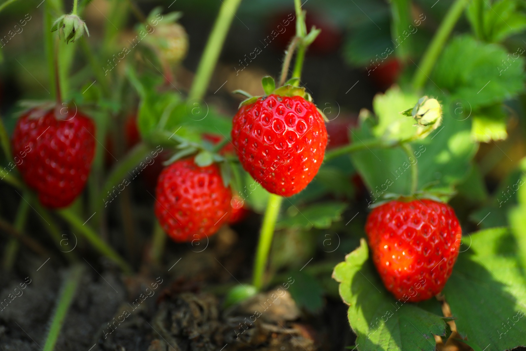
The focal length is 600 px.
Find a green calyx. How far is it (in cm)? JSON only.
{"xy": [280, 90], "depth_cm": 18.1}
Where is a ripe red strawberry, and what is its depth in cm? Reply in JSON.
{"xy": [413, 247], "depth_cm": 18.8}
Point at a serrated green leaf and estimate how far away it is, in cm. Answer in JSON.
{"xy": [425, 156], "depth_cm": 23.3}
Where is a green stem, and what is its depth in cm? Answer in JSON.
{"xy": [265, 240], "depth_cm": 21.3}
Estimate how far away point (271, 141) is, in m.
0.18
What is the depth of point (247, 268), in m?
0.26
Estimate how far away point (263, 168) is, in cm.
17.9
